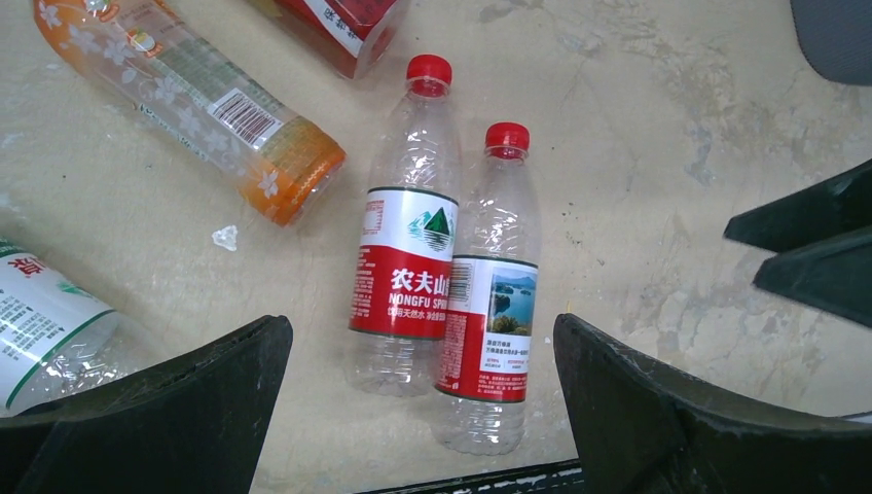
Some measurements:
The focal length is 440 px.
I'm wondering whether the red-capped bottle at (409, 218) is less wide than 3 centimetres. (yes/no) -> no
What would the red-capped bottle at (409, 218) measure tip to tip, in cm? A rough figure will do. Leave out the unit. -> 22
How far into the scene is the red-capped bottle at (409, 218), counting from the camera, in cm? A rough figure will do. Leave out the unit. -> 27
Distance from the orange-based bottle at (125, 41) to the red-capped bottle at (409, 218), in cm? A rough figure will do. Leave out the unit. -> 18
